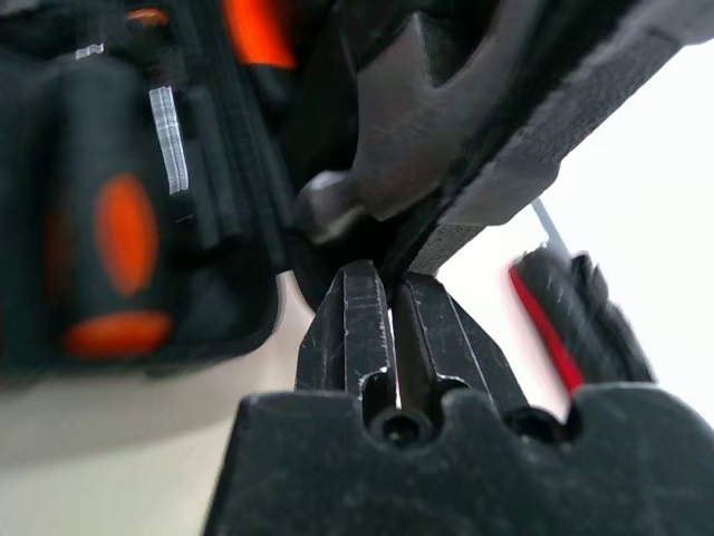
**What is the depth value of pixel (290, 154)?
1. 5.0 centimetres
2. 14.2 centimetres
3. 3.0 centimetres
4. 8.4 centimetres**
2

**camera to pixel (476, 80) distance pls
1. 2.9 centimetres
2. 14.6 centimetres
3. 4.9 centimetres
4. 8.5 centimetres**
4

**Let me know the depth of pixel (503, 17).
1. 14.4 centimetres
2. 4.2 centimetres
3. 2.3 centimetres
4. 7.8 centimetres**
4

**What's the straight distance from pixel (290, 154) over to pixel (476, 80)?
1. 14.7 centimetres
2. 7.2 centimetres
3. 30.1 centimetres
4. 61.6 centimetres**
2

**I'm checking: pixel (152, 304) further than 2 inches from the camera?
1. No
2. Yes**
2

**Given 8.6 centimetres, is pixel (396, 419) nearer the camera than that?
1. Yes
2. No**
1

